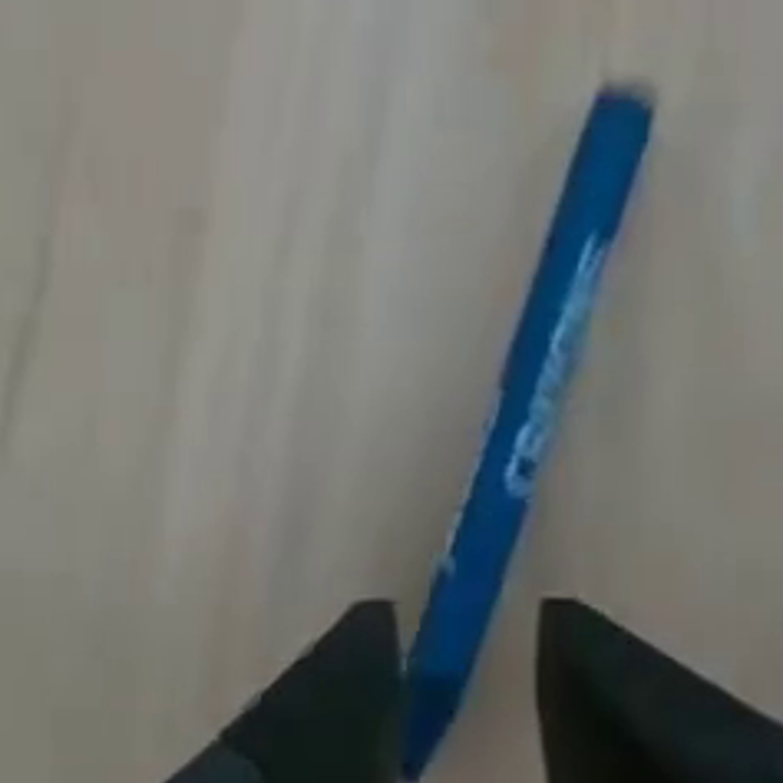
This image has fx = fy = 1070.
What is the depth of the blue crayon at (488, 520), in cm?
12.9
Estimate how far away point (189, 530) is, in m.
0.130
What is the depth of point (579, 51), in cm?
13.3
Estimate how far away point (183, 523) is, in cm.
13.0
